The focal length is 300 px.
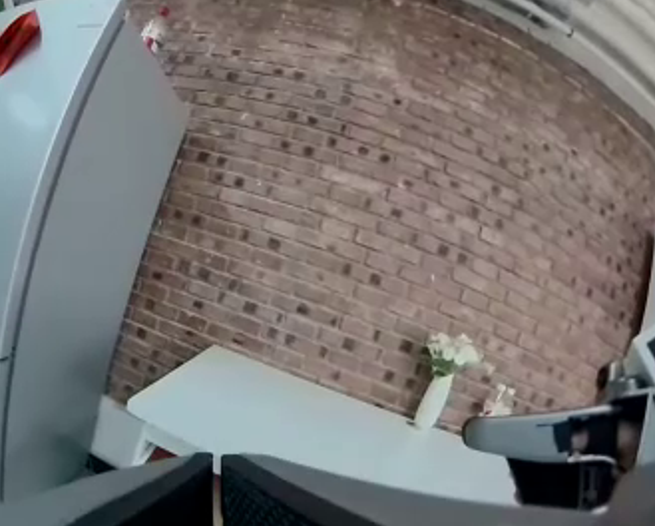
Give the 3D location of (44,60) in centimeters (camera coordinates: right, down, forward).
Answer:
(-53.4, -47.0, 39.6)

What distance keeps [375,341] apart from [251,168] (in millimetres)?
751

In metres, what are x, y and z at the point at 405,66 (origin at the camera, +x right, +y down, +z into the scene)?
(0.350, -0.775, 1.180)

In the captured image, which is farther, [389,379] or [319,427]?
[389,379]

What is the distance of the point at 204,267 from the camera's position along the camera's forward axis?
100.6cm

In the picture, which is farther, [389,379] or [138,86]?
[389,379]

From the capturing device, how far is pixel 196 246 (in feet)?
3.310

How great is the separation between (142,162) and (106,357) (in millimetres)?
687

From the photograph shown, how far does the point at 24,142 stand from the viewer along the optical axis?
380mm

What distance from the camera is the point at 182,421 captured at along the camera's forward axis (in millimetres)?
434

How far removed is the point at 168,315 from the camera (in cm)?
97.2

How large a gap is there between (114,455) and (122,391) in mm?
305

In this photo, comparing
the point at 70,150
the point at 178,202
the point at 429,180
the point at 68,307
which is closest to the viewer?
the point at 70,150

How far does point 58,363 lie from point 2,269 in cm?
34.7

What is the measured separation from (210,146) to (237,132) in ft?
0.380

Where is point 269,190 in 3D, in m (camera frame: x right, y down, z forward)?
(-0.194, -0.261, 1.062)

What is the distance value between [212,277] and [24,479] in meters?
0.921

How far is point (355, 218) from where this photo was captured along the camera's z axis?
109.4cm

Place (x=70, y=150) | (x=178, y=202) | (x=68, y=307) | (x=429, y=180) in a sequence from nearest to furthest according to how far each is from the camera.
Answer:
(x=70, y=150), (x=68, y=307), (x=178, y=202), (x=429, y=180)

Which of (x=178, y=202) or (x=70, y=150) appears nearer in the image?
(x=70, y=150)

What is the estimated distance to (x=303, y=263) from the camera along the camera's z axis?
3.468 ft

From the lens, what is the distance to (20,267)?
378 millimetres

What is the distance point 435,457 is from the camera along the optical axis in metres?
0.790
